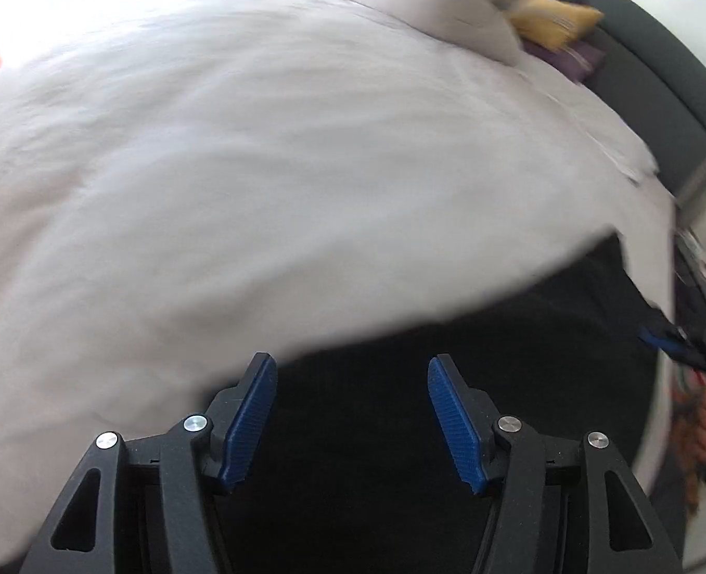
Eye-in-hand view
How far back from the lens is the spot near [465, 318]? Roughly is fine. Around 8 inches.
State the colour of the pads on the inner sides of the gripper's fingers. Blue
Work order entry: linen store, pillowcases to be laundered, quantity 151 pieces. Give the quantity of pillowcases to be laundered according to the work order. 151 pieces
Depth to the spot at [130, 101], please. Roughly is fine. Around 9 inches.
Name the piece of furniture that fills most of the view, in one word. Bed
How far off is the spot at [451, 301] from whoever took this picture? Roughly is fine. Around 8 inches.
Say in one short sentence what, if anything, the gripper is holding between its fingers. The gripper is open and isn't holding anything.
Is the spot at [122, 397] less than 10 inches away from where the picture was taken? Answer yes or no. Yes.
